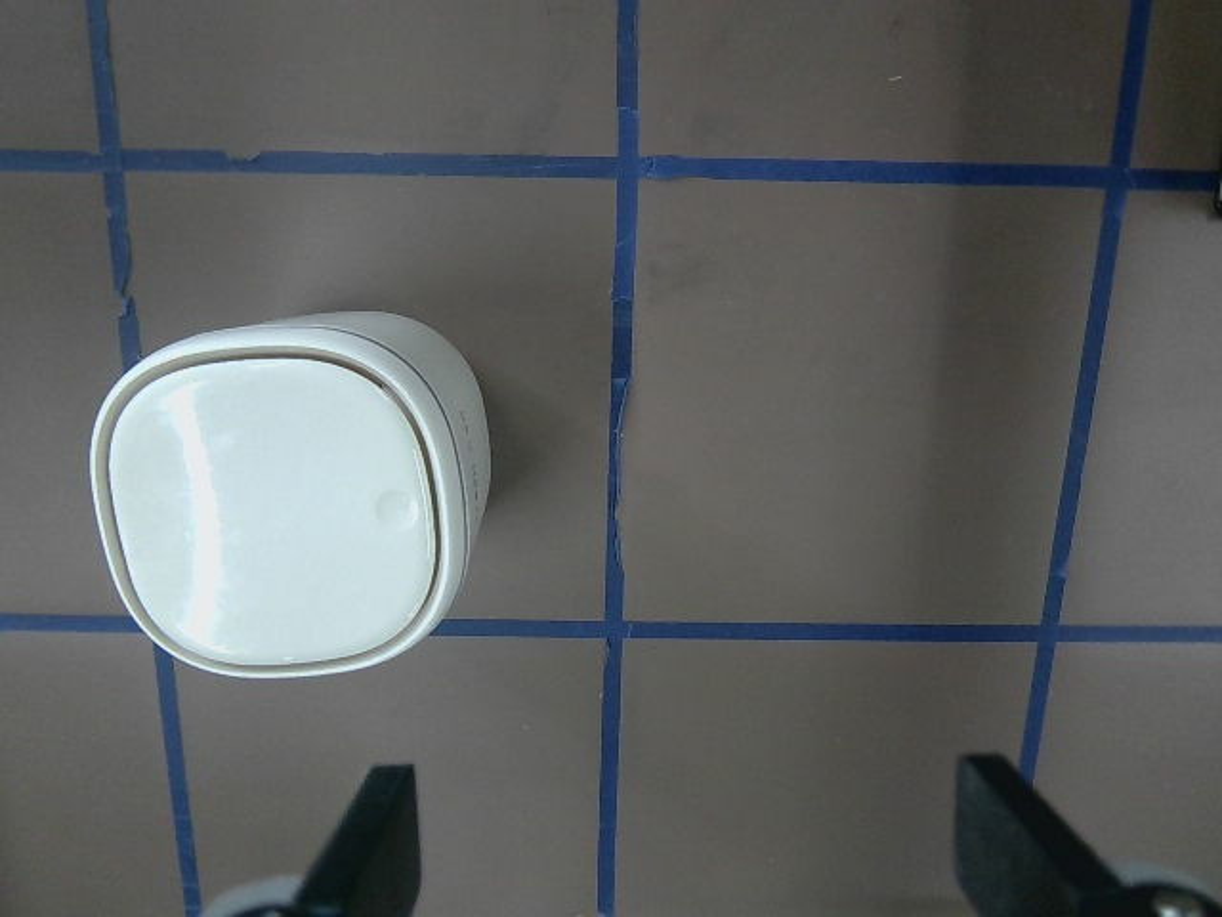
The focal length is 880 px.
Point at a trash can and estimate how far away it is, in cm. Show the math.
Location: (287, 507)
Opposite edges: (267, 324), (324, 675)
Apparent size = √((324 - 267)² + (675 - 324)²) = 356 px
True size ≈ 13.2 cm
Depth = focal length × true size / apparent size = 880 × 13.2 / 356 = 32.6 cm
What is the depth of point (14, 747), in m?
0.493
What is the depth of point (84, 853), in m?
0.512
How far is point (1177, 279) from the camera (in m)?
0.440
